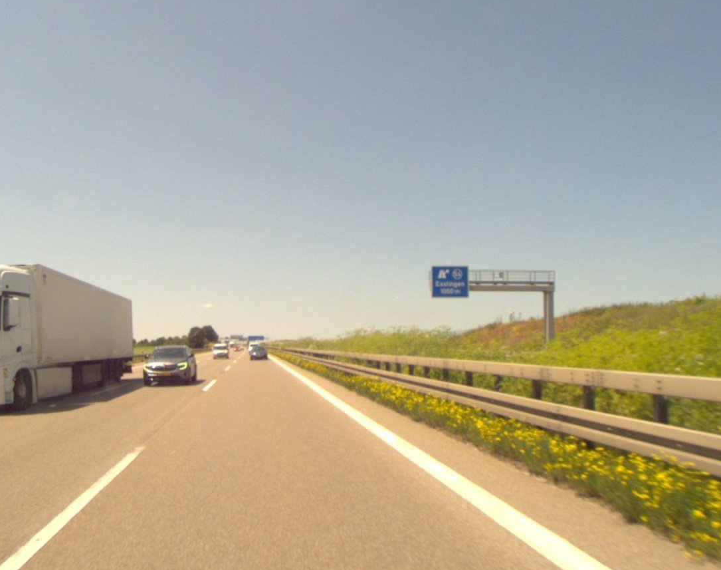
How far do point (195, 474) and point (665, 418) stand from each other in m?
5.33

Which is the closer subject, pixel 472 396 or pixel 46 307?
pixel 472 396

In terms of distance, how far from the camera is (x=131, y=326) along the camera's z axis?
2821 centimetres

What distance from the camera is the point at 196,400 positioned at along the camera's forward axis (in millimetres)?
17376

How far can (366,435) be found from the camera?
10590 millimetres

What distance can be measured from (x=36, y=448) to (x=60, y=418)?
15.4 feet

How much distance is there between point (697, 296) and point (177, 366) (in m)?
54.5

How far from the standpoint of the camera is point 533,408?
8778mm

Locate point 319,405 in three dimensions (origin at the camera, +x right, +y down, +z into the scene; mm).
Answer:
(-1182, 3169, 15686)

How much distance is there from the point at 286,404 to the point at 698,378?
10966 mm

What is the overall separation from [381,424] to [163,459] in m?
4.94

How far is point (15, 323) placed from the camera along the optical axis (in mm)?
13728

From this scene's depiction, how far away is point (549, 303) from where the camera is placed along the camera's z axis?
58.8m

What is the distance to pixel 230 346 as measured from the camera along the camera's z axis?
71.5m

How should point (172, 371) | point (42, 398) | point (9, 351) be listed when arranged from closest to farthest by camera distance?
point (9, 351), point (42, 398), point (172, 371)

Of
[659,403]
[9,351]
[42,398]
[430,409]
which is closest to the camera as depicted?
[659,403]

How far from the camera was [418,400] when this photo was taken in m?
12.6

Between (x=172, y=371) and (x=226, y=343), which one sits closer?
(x=172, y=371)

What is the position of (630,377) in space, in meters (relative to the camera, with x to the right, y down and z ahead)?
(2.74, 1.01, 6.92)

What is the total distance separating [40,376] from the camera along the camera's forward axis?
54.0 feet

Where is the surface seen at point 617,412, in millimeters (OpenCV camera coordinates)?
(2771, 1456, 7287)

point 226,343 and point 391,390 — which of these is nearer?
point 391,390

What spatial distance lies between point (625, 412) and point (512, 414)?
57.9 inches
